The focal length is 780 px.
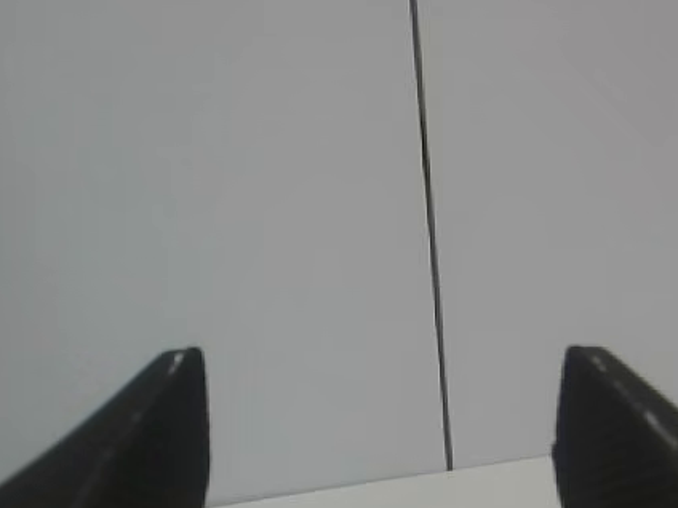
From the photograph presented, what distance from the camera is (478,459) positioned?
0.605 m

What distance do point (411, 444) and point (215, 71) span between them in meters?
0.309

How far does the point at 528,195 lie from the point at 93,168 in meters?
0.286

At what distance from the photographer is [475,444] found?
0.600 m

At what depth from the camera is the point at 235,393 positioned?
0.573 metres

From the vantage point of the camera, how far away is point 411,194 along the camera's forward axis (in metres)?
0.523

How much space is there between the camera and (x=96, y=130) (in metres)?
0.495

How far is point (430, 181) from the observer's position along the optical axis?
20.48 inches

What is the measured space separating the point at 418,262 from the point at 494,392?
12.0 cm

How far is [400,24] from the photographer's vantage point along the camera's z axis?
48.0 centimetres

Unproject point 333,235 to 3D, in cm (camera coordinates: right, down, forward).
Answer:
(-0.4, -1.2, 53.1)

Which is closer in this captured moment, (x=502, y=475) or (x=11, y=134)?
(x=11, y=134)

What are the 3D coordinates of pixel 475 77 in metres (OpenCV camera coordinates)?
(0.088, -0.113, 0.495)

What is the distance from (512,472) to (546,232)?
0.190 m

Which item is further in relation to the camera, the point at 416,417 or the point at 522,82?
the point at 416,417

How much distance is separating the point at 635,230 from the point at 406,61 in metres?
0.202

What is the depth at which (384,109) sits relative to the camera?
500 mm

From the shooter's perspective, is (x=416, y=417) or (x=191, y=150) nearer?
(x=191, y=150)

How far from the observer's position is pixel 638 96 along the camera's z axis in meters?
0.508

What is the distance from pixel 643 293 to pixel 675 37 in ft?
0.590

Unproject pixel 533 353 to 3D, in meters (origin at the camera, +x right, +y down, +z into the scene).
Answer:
(0.141, 0.072, 0.574)
